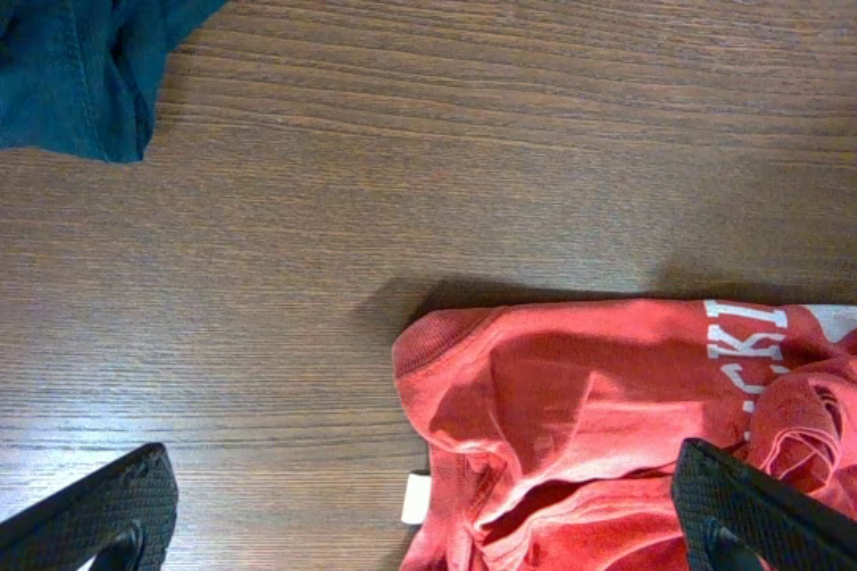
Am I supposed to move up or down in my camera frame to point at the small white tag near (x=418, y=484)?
down
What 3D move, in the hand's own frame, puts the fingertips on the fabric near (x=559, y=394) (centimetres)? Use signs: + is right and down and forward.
[6.1, 7.8, 12.3]
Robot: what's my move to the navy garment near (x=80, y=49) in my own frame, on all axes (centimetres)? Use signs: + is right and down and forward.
[-11.7, -6.8, 11.8]
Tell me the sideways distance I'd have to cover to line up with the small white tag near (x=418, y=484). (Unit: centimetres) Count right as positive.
-0.5
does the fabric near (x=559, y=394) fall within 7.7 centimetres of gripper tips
nope
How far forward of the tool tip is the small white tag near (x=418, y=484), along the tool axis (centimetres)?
13.9
